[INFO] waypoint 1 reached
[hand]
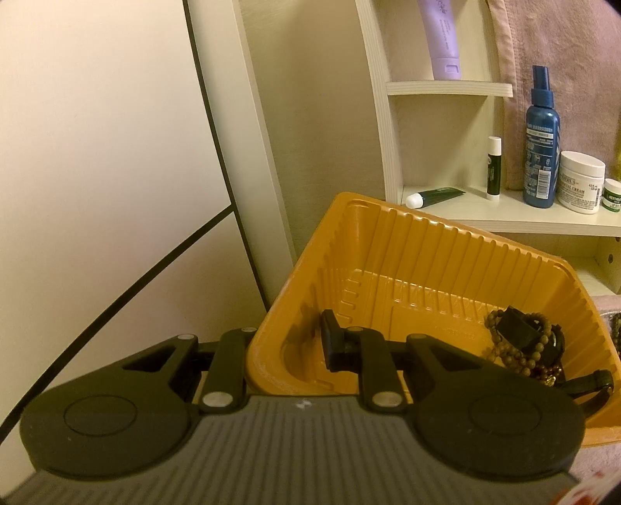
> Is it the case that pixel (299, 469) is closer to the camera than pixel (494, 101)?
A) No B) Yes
B
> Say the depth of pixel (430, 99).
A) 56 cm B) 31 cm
B
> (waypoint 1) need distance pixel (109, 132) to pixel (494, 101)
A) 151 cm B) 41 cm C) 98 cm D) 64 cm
D
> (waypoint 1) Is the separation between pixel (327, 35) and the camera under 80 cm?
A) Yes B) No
A
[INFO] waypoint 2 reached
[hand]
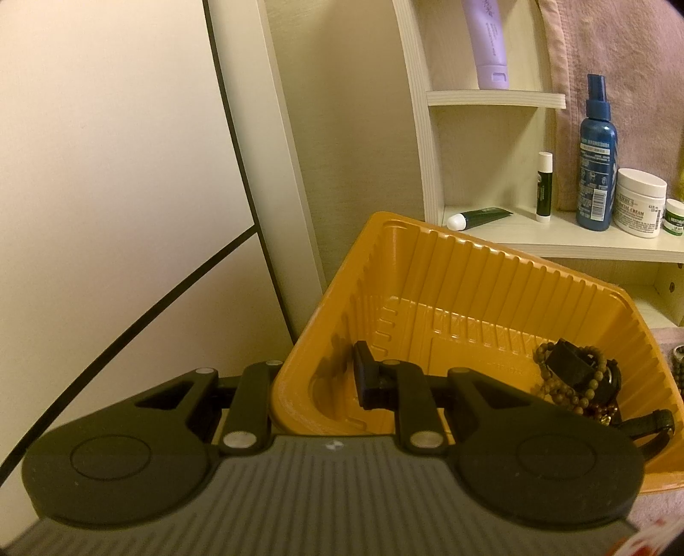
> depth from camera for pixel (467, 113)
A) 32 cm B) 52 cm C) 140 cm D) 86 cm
A
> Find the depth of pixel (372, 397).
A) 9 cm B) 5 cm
A
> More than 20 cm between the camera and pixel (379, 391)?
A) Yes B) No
B
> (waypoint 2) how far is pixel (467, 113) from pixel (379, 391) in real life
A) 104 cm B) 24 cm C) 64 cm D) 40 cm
D
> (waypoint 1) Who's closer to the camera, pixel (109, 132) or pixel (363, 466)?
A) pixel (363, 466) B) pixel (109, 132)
A
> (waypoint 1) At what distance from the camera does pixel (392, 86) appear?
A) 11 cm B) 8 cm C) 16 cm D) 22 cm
D
